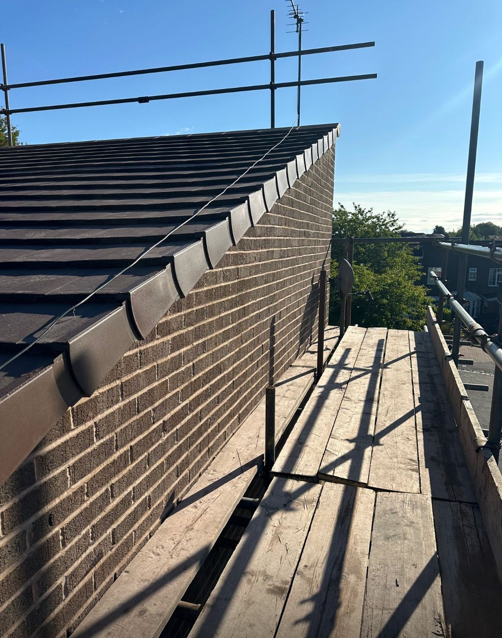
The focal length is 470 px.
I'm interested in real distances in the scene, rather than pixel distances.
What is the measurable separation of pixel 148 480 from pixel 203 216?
159 centimetres

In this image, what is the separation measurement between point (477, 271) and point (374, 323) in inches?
930

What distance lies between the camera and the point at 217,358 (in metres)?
3.77

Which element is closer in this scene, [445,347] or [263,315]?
[263,315]

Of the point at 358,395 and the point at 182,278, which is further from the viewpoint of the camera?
the point at 358,395

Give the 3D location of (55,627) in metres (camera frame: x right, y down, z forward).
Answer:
(-0.79, 1.25, 1.91)

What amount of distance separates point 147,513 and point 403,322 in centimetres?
3320

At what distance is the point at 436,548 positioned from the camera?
272 cm

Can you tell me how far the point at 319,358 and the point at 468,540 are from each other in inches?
147

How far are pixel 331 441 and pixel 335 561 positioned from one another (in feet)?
5.05

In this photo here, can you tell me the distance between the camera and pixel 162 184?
3854mm

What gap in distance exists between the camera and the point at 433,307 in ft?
136

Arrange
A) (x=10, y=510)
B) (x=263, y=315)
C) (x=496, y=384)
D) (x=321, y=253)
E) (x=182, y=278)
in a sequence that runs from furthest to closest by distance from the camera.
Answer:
(x=321, y=253), (x=263, y=315), (x=496, y=384), (x=182, y=278), (x=10, y=510)

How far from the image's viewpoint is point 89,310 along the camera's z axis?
1.68 metres

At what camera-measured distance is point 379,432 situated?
431 cm

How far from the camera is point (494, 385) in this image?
2.96 meters

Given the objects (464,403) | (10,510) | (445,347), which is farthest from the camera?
(445,347)

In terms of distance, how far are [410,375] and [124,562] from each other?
4.73m

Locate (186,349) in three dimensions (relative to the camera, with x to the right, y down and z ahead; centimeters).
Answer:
(-43, 20, 311)

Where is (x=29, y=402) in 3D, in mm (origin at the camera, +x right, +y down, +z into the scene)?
(-601, 226, 1278)

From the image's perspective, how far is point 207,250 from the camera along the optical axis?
8.29ft

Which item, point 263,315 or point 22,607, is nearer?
point 22,607

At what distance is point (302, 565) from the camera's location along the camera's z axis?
101 inches
